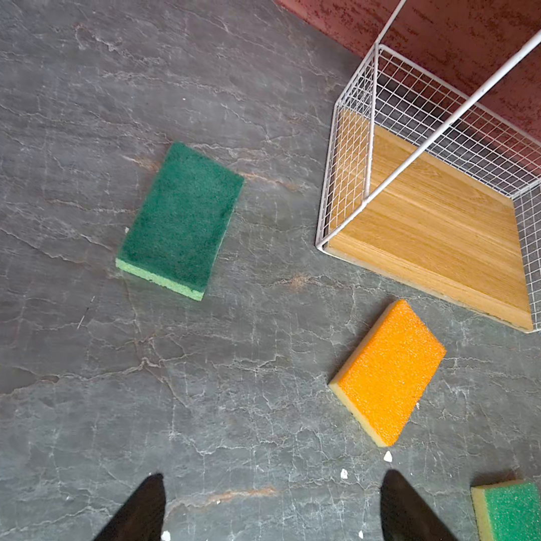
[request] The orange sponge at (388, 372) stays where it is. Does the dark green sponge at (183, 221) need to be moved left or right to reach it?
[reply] right
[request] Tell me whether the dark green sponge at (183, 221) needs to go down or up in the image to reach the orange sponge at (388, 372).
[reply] down
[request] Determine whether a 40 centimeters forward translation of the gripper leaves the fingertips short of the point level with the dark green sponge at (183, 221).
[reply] nope
